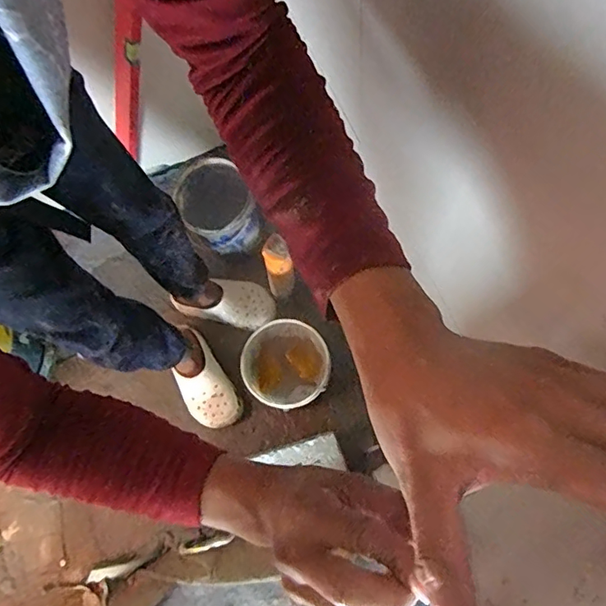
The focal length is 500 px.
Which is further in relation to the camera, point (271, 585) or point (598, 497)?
point (271, 585)

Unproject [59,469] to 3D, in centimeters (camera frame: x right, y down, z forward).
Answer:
(-18.1, 12.4, 37.7)

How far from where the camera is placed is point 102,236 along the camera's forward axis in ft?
3.784

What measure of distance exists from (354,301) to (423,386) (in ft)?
0.201

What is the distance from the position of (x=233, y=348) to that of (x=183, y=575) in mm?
450

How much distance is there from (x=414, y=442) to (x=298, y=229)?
137 millimetres

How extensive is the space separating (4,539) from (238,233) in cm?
76.6

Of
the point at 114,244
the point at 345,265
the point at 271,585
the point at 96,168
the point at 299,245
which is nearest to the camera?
the point at 345,265

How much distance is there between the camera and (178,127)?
1.058 meters

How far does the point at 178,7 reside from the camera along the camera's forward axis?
0.906 ft

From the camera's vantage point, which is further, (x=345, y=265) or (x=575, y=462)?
(x=345, y=265)

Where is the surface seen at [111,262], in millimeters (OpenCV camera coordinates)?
(-435, -91, 1149)

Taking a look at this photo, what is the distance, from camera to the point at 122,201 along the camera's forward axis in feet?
2.340

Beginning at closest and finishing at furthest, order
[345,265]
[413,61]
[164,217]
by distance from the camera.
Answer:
1. [345,265]
2. [413,61]
3. [164,217]

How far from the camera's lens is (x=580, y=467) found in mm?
174

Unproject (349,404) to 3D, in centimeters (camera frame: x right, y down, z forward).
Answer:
(9.3, 20.5, 99.3)

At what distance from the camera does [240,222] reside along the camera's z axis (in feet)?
3.287

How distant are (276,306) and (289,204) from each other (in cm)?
79.1

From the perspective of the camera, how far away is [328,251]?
10.68 inches

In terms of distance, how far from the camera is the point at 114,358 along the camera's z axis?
0.784 m

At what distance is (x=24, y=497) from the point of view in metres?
1.037

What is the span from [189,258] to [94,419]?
561 millimetres

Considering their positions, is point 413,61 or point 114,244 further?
point 114,244
